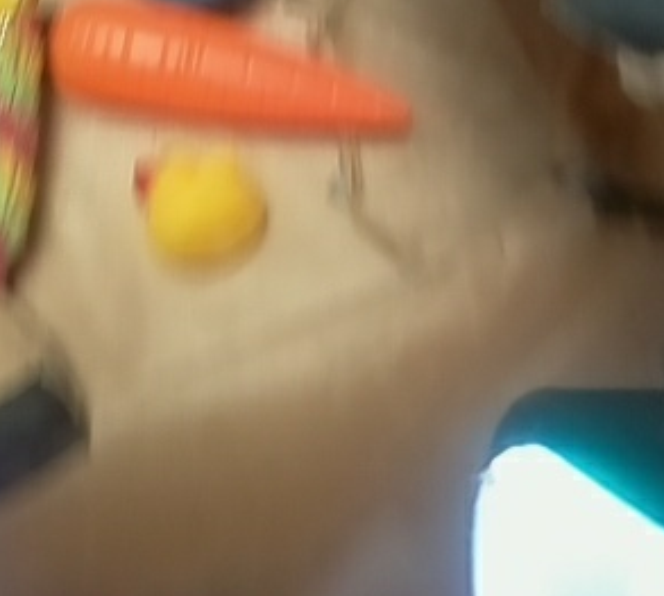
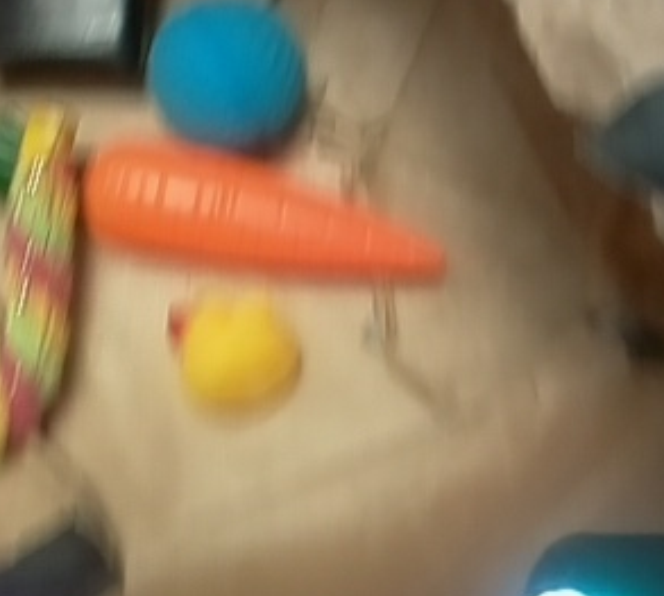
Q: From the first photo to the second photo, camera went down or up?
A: up
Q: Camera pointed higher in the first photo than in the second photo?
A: no
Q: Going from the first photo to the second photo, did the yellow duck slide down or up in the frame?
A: down
